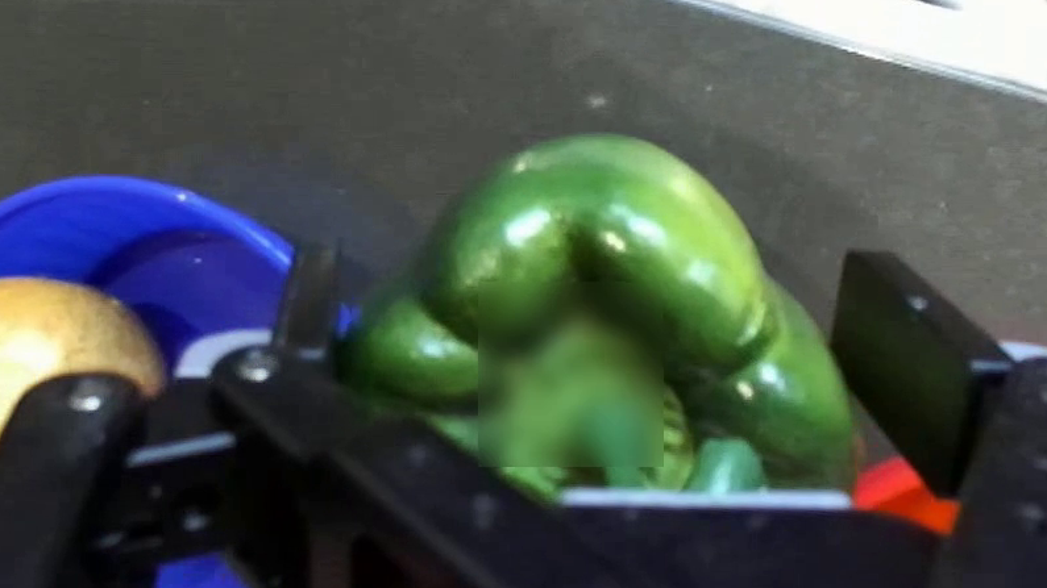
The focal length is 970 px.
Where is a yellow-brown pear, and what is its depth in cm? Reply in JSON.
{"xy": [20, 333], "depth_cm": 22.8}
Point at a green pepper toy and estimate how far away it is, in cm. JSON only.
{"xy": [588, 330], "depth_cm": 13.7}
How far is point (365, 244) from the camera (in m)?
0.260
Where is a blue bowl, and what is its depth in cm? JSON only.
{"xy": [125, 234], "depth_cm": 26.9}
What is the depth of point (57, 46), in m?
0.275
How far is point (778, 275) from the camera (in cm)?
23.3
